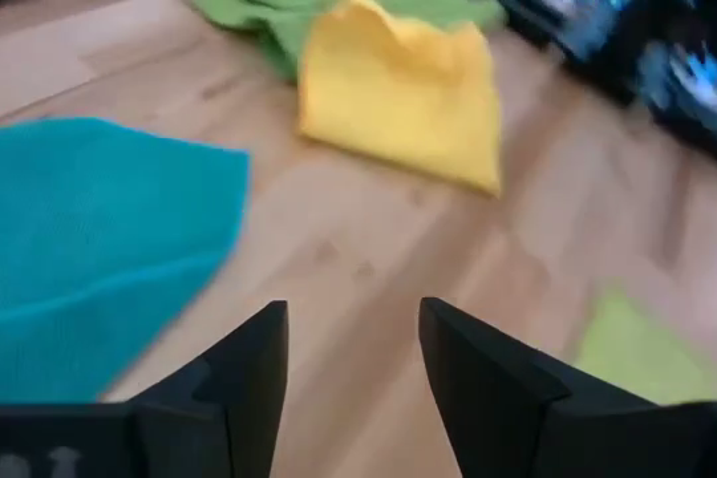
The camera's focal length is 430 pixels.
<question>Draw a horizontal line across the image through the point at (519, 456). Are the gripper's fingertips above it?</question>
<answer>yes</answer>
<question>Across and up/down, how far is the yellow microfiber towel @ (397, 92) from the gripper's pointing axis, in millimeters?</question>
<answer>right: 53 millimeters, up: 52 millimeters</answer>
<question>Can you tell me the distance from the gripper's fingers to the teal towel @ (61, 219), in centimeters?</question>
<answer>18 centimeters</answer>
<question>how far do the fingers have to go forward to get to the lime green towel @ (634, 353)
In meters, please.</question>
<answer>0.14 meters</answer>
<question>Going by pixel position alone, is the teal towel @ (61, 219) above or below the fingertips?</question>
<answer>above</answer>
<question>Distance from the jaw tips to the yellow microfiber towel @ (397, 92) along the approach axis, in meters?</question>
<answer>0.25 meters</answer>
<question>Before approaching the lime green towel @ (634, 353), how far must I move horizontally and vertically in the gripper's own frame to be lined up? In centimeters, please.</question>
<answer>right: 20 centimeters, down: 11 centimeters</answer>
